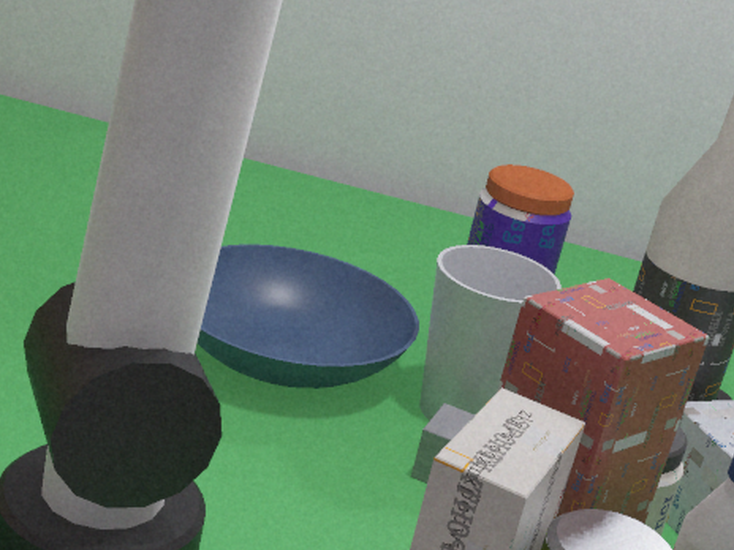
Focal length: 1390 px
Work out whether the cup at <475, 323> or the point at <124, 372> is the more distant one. the cup at <475, 323>
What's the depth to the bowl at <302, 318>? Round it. 1.08 m
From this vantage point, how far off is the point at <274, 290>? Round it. 1.09 m
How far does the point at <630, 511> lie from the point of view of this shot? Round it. 0.77 m
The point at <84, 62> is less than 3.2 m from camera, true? yes
